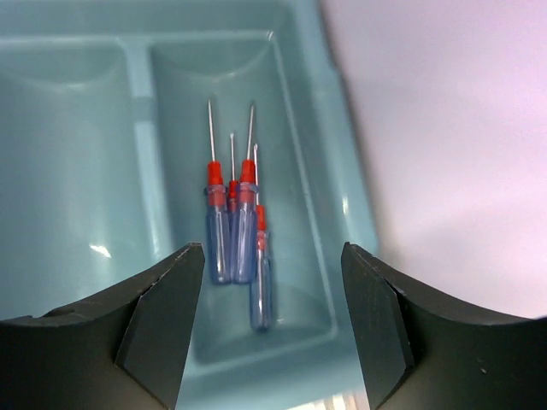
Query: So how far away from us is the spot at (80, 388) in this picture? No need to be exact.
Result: 6cm.
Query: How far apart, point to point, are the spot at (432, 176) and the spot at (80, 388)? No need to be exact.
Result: 18cm.
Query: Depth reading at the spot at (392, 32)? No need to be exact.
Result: 19cm.
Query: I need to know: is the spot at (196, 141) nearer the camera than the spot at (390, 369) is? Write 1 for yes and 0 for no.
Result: 0
